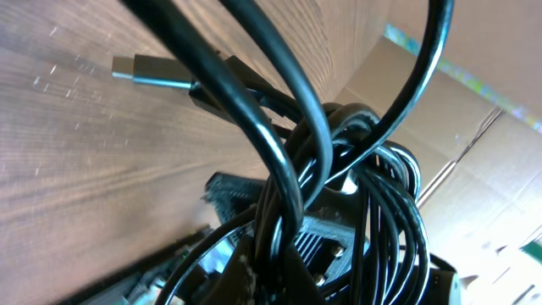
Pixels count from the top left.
Q: If I'm looking through this camera, how far away is the point at (x=107, y=145)?
A: Approximately 23.0 cm.
Q: Camera distance of the point at (x=214, y=17)?
A: Approximately 23.5 cm.
Q: Please tell me the depth of the point at (x=363, y=82) as seen from the camera.
A: Approximately 95.4 cm.
Q: Which of these two is further from the camera: the point at (x=450, y=53), the point at (x=65, y=167)?
A: The point at (x=450, y=53).
Q: how much farther is the point at (x=472, y=282) compared to the point at (x=25, y=36)
A: Approximately 73.1 cm.
Q: Estimate how far the point at (x=450, y=53) lies from the point at (x=107, y=145) in the physical scene.
A: Approximately 91.0 cm.
